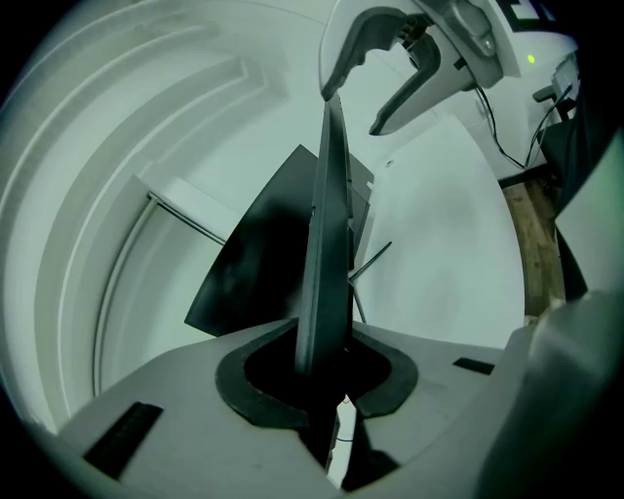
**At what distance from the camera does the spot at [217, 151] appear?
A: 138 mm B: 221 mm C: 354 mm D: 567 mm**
D

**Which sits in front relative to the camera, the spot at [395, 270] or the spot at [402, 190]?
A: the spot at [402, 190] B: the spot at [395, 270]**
B

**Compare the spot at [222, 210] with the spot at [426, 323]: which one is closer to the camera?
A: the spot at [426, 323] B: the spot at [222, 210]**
A

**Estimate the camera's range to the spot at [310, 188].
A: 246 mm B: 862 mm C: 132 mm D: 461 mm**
D

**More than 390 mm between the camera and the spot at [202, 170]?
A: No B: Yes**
B

